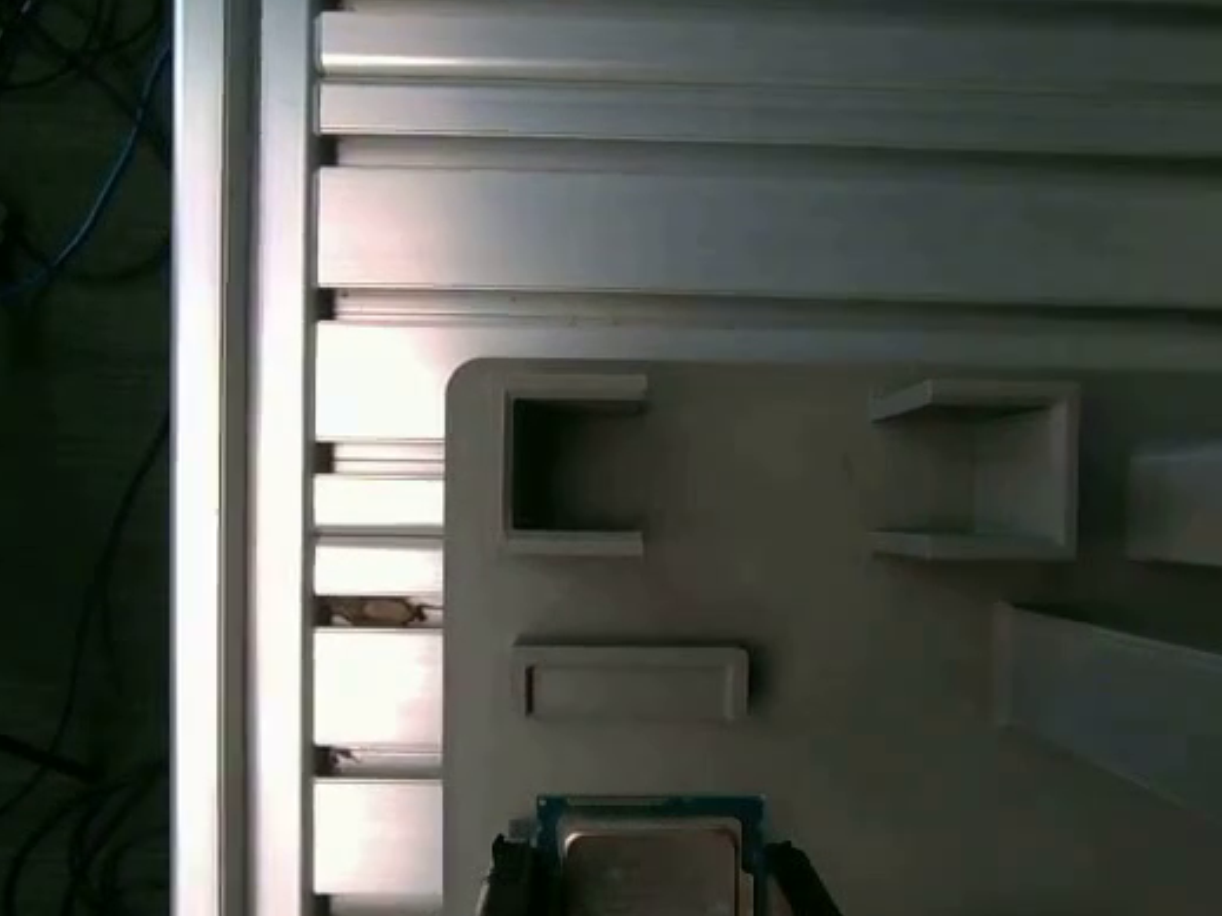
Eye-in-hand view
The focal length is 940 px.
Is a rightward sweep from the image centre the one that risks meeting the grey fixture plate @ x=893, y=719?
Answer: Yes.
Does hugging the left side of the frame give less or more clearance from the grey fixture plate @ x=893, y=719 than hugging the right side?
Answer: More.
